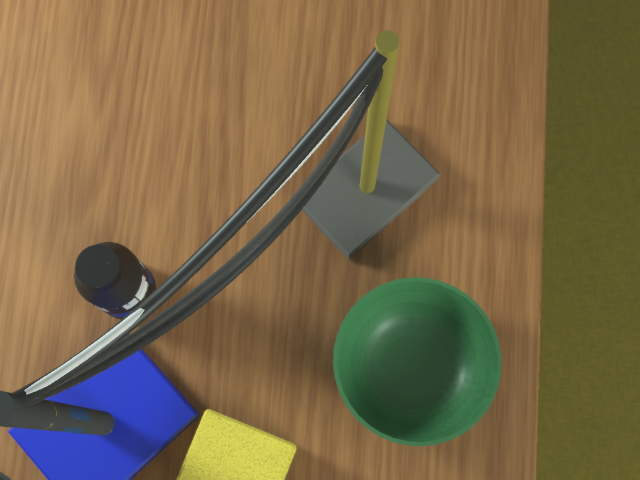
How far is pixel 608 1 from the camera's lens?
5.581 ft

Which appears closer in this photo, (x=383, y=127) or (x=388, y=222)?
(x=383, y=127)

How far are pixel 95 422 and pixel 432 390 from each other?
0.249 meters

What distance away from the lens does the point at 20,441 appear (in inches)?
29.34

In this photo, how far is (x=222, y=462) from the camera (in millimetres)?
724

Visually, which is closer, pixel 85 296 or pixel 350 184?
pixel 85 296

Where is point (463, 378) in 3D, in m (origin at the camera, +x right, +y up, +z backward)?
(0.108, -0.104, -0.756)

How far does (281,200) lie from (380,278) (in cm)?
10.0

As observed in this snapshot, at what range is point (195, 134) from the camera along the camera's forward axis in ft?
2.656

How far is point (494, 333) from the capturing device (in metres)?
0.723

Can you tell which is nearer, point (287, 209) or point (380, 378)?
point (287, 209)

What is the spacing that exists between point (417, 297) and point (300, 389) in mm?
113

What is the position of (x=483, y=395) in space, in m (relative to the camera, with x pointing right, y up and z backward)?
(0.118, -0.112, -0.730)

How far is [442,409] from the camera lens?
0.751 m

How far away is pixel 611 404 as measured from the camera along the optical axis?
61.47 inches

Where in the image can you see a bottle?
(112, 278)

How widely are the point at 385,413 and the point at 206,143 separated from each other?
0.256 metres

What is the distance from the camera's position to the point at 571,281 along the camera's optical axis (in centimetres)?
160.2
